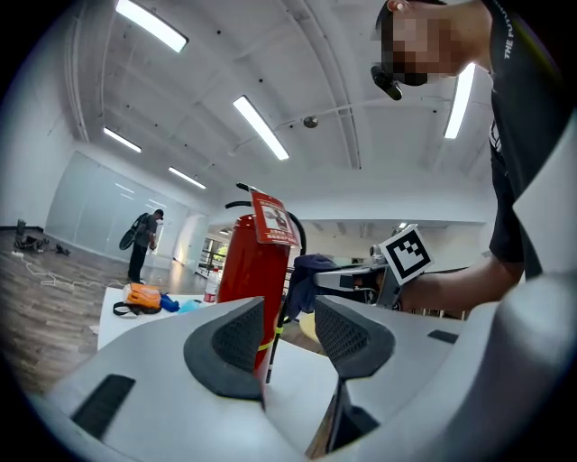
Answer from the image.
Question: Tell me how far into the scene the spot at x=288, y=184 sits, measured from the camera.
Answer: roughly 366 cm

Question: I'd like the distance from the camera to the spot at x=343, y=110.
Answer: roughly 172 cm

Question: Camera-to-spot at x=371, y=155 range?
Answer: roughly 250 cm

